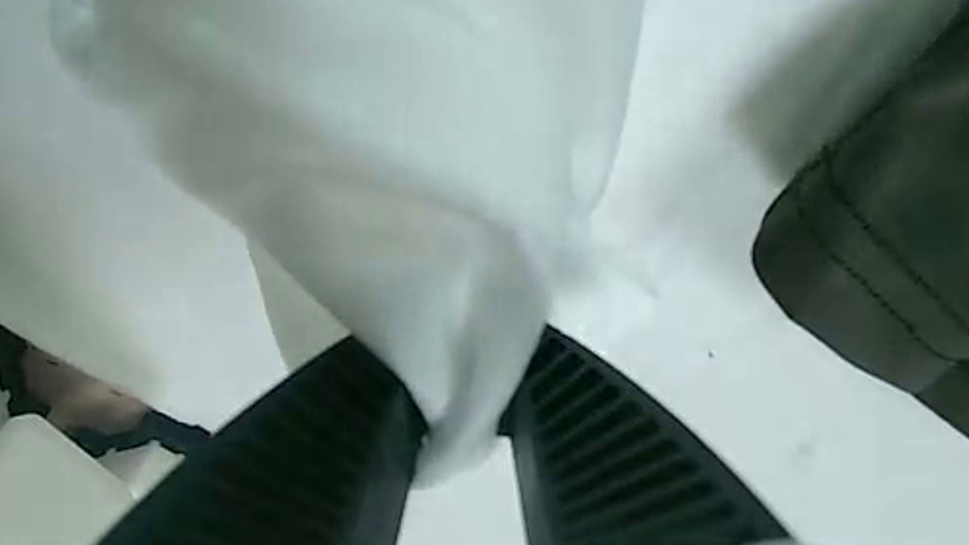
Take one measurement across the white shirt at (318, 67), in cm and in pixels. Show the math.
Physical size ≈ 10.8 cm
Edges: (52, 24), (623, 118)
Size in pixels = √((623 − 52)² + (118 − 24)²) = 579 px
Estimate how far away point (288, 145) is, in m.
0.13
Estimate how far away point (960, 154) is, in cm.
12.8
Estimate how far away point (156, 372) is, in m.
0.21
